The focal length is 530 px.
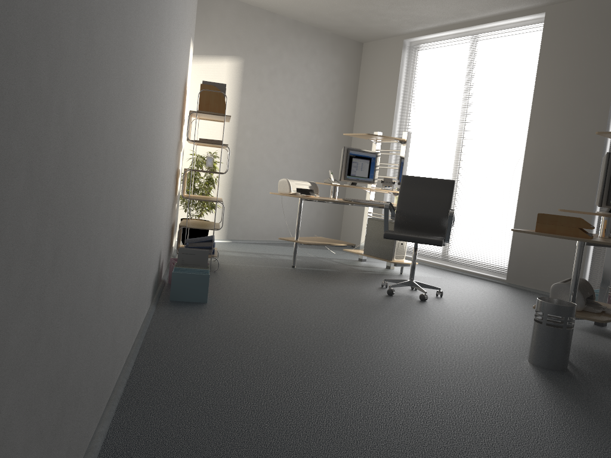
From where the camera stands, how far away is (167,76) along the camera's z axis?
2973 mm

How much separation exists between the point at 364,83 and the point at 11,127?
7372 mm

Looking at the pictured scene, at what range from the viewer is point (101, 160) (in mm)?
1380

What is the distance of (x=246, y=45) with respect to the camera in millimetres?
6630

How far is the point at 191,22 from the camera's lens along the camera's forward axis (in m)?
4.74

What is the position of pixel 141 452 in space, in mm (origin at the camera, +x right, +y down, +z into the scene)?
(-505, 688, 1625)

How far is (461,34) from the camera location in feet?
21.6

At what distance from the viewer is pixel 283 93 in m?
7.06

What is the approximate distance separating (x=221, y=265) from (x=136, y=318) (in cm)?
252

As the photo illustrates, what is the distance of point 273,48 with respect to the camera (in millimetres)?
6870

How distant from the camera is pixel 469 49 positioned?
251 inches

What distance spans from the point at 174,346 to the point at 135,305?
33 cm

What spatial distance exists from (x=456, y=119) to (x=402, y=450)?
5.34 m

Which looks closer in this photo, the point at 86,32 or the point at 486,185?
the point at 86,32

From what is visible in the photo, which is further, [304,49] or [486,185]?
[304,49]

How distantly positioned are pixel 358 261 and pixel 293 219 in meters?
1.44

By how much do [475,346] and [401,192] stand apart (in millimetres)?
1974

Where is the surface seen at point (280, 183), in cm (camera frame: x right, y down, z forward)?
(-25, -46, 545)

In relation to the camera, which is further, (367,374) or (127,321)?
(367,374)

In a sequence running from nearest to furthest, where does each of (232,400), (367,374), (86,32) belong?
(86,32) → (232,400) → (367,374)

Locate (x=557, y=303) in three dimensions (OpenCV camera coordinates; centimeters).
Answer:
(147, 44, 308)

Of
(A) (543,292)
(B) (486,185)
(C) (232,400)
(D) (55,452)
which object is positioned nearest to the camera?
(D) (55,452)

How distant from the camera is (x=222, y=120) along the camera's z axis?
16.6 feet
